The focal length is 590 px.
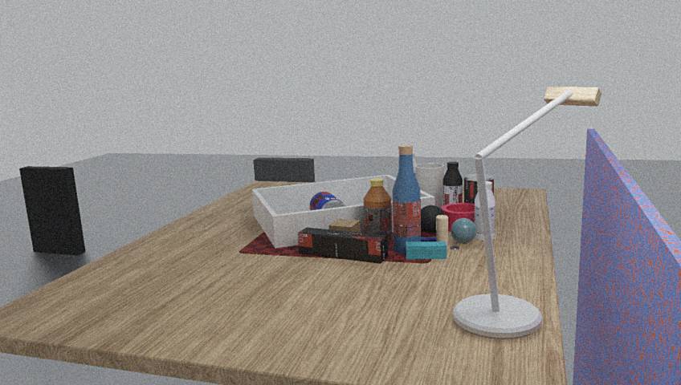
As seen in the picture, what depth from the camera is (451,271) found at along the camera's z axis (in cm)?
115.2

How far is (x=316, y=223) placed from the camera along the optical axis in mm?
1353

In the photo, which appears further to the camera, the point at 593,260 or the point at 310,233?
the point at 593,260

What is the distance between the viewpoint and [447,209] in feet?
4.63

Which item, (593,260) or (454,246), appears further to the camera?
(593,260)

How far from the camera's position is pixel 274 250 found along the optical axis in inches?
51.90

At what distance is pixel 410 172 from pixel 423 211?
0.17m

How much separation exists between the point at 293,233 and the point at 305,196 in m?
0.31

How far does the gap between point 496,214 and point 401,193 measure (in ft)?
1.36

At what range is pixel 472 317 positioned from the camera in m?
0.91

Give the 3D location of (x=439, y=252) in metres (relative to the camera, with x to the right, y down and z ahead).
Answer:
(0.206, 0.124, 1.217)

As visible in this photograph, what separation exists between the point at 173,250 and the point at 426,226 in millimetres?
589

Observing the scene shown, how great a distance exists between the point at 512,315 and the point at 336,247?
1.435ft

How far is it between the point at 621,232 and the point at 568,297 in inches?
63.29

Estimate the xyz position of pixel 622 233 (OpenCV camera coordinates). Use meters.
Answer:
(0.498, 0.073, 1.035)

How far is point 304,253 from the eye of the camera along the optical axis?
128.3 cm

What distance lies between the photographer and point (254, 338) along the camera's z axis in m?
0.91

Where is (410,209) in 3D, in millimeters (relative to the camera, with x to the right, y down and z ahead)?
(148, 36, 1232)

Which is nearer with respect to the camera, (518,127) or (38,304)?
(518,127)

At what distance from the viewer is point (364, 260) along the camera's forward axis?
122.2cm

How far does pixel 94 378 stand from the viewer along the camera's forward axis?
6.721 ft

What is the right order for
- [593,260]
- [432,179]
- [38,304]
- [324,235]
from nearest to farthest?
[38,304]
[324,235]
[593,260]
[432,179]

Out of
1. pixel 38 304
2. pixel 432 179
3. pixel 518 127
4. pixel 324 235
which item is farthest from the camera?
pixel 432 179
